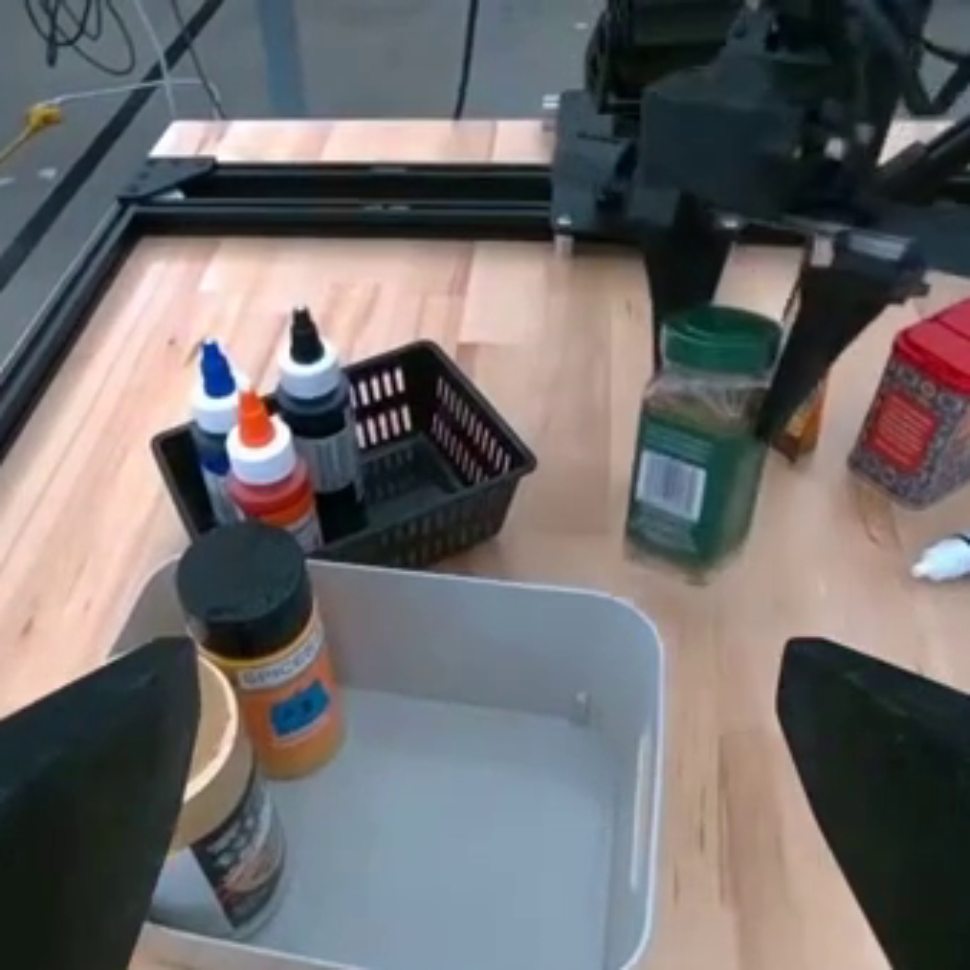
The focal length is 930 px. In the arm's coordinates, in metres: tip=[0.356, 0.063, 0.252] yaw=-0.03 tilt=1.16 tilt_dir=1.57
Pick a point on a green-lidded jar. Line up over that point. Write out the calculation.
Green-lidded jar: at (701, 434)
Going straight down, the gripper lands: below the picture
Gap right in the picture ≈ 0.092 m
Gap up in the picture ≈ 0.224 m
Picture right, in the arm's axes = (cos(yaw), sin(yaw)) = (cos(-0.03), sin(-0.03)) = (1.000, -0.030)
Picture up, in the arm's axes = (-sin(yaw), cos(yaw)) = (0.030, 1.000)
Move = gap right * picture right + gap up * picture up = 0.092 * (1.000, -0.030) + 0.224 * (0.030, 1.000) = (0.099, 0.221) m
Goal = tip + move = (0.356, 0.063) + (0.099, 0.221) = (0.455, 0.284) m
Length of the move = sqrt(0.099^2 + 0.221^2) = 0.242 m
Lined up before moving (within 0.02 m)? 0.242 >= 0.02, so no
